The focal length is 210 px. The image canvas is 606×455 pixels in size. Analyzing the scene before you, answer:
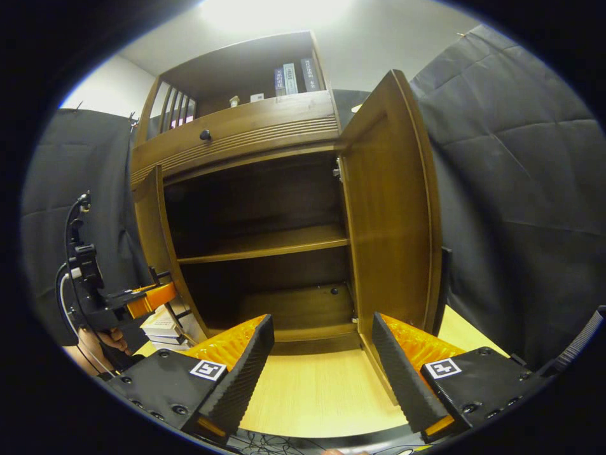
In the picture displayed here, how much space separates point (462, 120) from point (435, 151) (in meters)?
0.274

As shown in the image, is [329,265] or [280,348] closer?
[280,348]

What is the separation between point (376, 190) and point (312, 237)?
0.276 metres

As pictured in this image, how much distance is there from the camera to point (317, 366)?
1.459 ft

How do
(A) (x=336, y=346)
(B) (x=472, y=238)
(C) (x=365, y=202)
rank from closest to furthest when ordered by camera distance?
(C) (x=365, y=202) < (A) (x=336, y=346) < (B) (x=472, y=238)

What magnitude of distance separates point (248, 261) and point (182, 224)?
31.5 centimetres

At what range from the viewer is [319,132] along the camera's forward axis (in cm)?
37.3

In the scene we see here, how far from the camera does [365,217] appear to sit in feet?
0.939

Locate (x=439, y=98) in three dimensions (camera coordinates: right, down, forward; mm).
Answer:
(665, -766, 663)

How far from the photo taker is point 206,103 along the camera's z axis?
0.683 meters

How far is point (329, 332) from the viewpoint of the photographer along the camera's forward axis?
475 mm

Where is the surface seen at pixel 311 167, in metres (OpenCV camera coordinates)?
(0.025, -0.236, 0.676)

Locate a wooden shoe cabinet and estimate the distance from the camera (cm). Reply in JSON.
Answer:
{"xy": [245, 135], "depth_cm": 38.5}

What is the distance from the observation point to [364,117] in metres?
0.187

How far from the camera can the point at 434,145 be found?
824mm

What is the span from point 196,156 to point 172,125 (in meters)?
0.415

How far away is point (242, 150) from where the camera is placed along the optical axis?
1.275ft

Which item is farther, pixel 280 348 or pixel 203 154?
pixel 280 348
